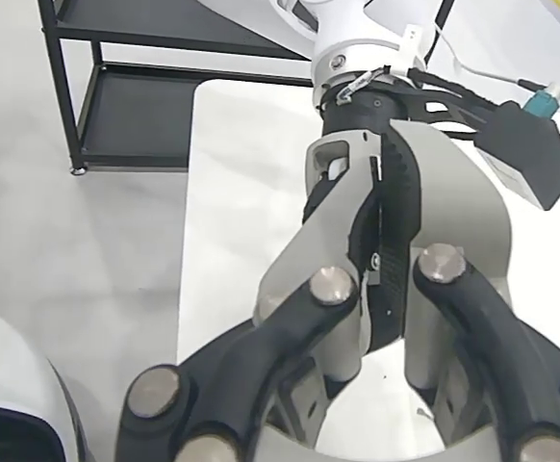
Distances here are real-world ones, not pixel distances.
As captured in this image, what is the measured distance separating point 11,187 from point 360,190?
1.03 meters

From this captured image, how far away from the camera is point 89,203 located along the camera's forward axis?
1.02m

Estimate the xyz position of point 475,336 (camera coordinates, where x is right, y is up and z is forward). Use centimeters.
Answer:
(2.9, -1.7, 7.3)

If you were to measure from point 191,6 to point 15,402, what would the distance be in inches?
25.53

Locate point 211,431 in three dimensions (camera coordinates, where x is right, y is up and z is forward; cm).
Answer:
(-0.8, -2.5, 7.1)

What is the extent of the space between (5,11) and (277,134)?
1103 mm

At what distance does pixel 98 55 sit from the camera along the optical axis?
115.4 centimetres

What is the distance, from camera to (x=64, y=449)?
622 mm

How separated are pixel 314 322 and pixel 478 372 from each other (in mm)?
27

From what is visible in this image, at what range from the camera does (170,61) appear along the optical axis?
1.25 m

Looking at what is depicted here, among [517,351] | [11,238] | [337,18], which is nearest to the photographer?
[517,351]

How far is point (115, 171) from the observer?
1.07 metres

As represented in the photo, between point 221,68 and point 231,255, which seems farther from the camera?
point 221,68

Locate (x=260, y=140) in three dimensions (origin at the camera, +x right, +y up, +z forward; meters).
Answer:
(-0.025, 0.090, 0.496)

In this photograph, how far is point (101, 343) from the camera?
35.10 inches

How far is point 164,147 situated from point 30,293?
13.94 inches

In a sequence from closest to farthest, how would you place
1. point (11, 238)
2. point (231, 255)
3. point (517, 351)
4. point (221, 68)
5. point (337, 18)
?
point (517, 351) < point (337, 18) < point (231, 255) < point (11, 238) < point (221, 68)

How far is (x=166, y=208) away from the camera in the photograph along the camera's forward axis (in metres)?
1.05

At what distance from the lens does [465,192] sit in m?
0.09

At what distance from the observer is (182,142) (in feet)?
3.59

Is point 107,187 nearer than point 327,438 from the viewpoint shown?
No

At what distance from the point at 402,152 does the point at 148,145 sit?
3.403ft
